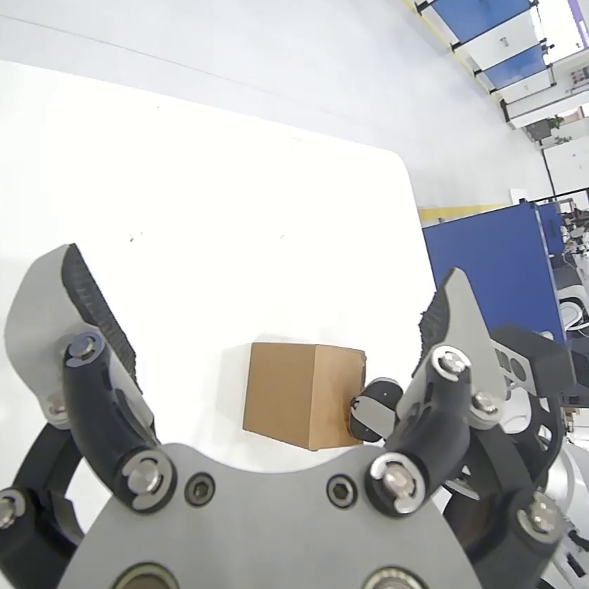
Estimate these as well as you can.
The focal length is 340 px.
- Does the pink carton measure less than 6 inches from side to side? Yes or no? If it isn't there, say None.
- None
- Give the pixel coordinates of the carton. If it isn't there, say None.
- 296,392
